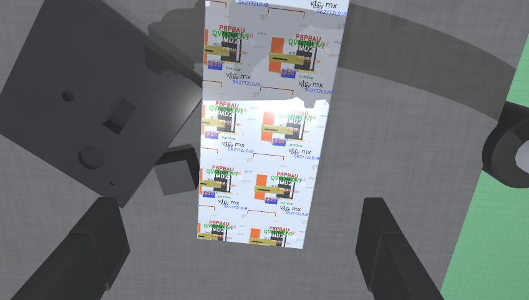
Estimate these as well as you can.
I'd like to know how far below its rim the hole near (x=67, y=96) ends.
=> 0.9 cm
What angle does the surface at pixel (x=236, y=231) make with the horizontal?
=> 0°
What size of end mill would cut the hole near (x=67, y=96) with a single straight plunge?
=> 1.3 cm
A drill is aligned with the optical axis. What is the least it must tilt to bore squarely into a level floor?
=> 21°
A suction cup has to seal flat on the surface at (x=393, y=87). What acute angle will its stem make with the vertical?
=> 0°
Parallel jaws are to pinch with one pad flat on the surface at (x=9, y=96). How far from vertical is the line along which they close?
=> 0°
